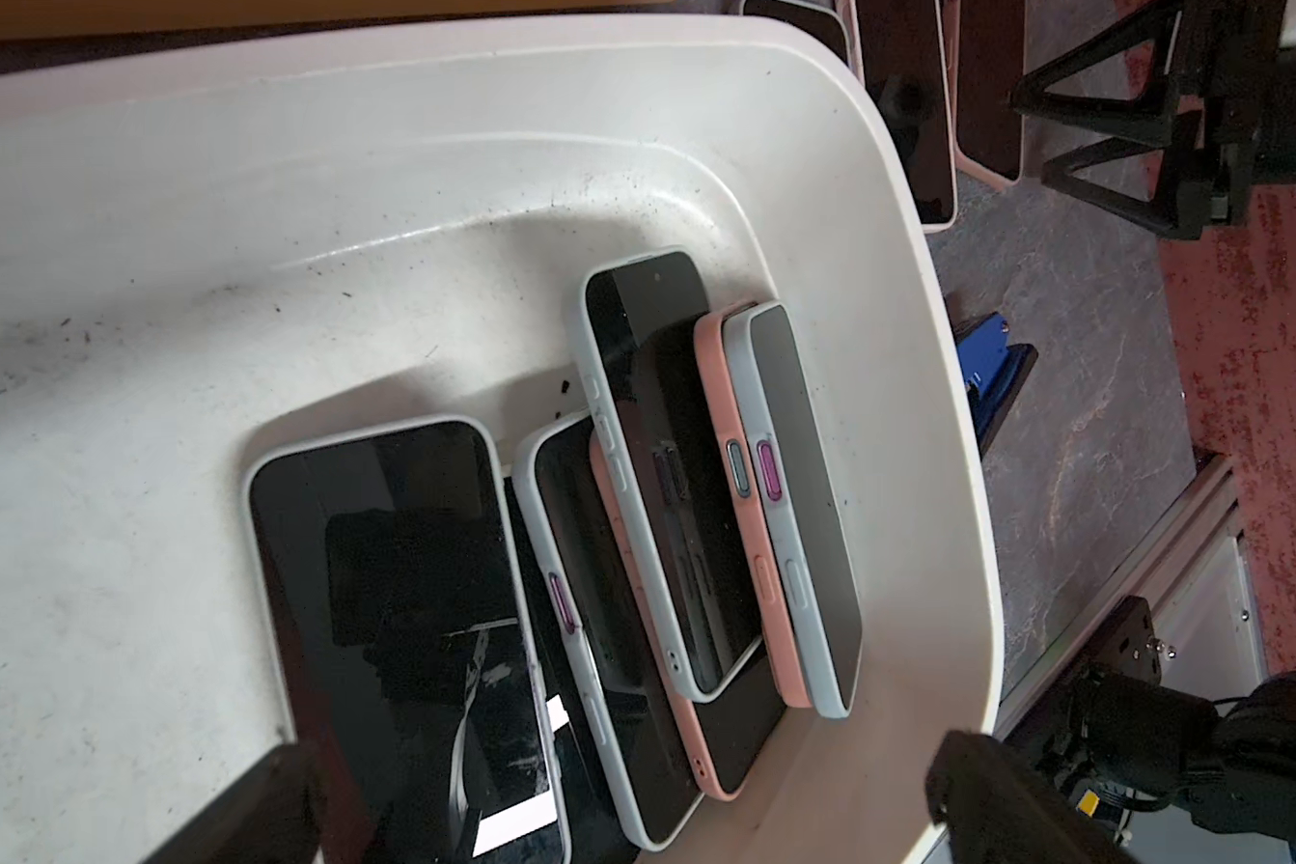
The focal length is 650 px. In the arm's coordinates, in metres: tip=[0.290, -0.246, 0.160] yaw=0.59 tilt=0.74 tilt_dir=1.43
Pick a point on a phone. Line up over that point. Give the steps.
Phone: at (379, 529)
Where the gripper would land: (425, 595)
Offset right in the image ≈ -0.013 m
Offset up in the image ≈ 0.020 m
Image right, in the arm's axes = (cos(yaw), sin(yaw)) = (cos(0.59), sin(0.59)) = (0.831, 0.556)
Image up, in the arm's axes = (-sin(yaw), cos(yaw)) = (-0.556, 0.831)
Move = offset right * image right + offset up * image up = -0.013 * (0.831, 0.556) + 0.020 * (-0.556, 0.831) = (-0.022, 0.009) m
Goal = tip + move = (0.290, -0.246) + (-0.022, 0.009) = (0.268, -0.237) m
Distance to move = sqrt((-0.022)^2 + 0.009^2) = 0.024 m
Already lined up (within 0.02 m)? 0.024 >= 0.02, so no
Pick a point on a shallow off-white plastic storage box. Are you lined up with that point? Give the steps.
Shallow off-white plastic storage box: at (70, 283)
Where the gripper would land: (425, 595)
Offset right in the image ≈ -0.089 m
Offset up in the image ≈ 0.083 m
Image right, in the arm's axes = (cos(yaw), sin(yaw)) = (cos(0.59), sin(0.59)) = (0.831, 0.556)
Image up, in the arm's axes = (-sin(yaw), cos(yaw)) = (-0.556, 0.831)
Move = offset right * image right + offset up * image up = -0.089 * (0.831, 0.556) + 0.083 * (-0.556, 0.831) = (-0.120, 0.019) m
Goal = tip + move = (0.290, -0.246) + (-0.120, 0.019) = (0.170, -0.227) m
Distance to move = sqrt((-0.120)^2 + 0.019^2) = 0.121 m
Lined up (within 0.02 m)? 0.121 >= 0.02, so no
